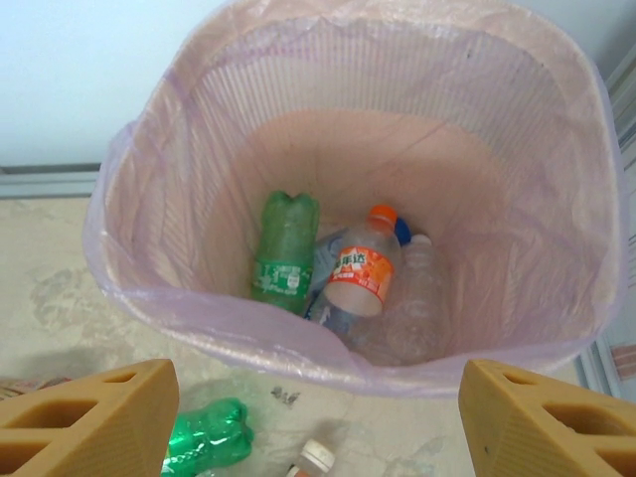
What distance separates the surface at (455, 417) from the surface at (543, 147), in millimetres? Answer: 297mm.
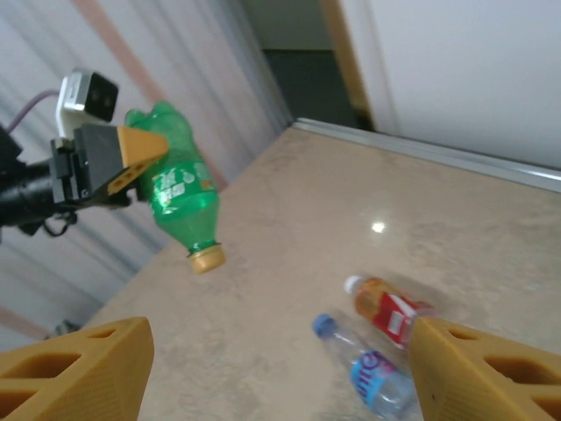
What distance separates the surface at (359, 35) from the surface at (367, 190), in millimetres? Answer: 305mm.
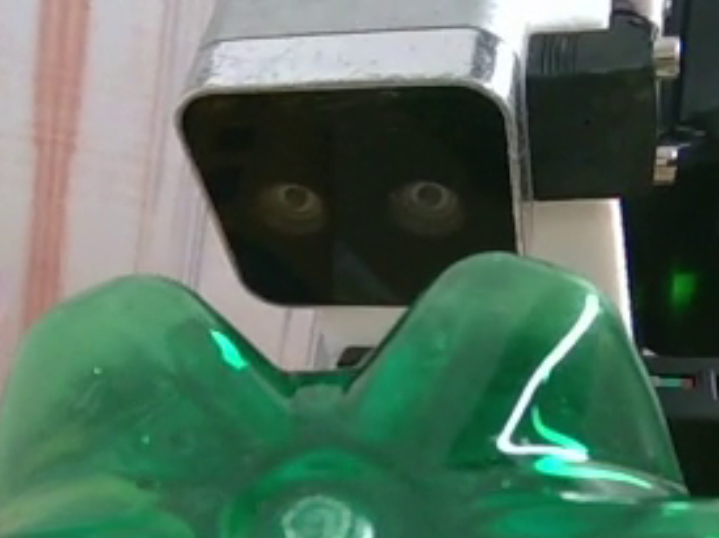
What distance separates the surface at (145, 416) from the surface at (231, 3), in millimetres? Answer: 74mm.
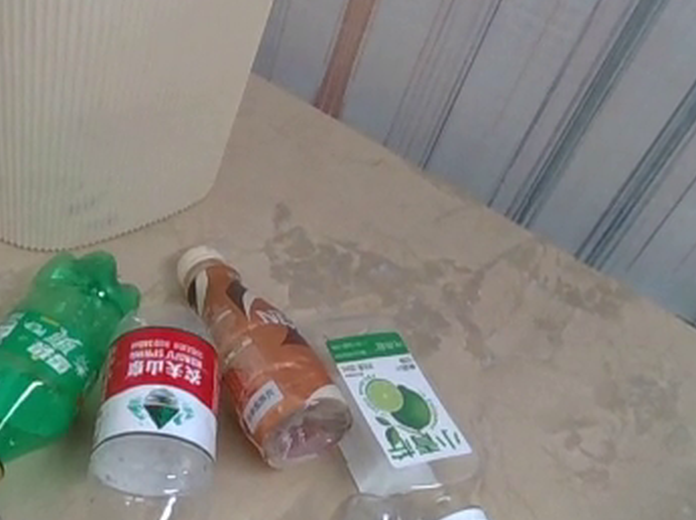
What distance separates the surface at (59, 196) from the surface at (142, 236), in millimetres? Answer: 79mm.
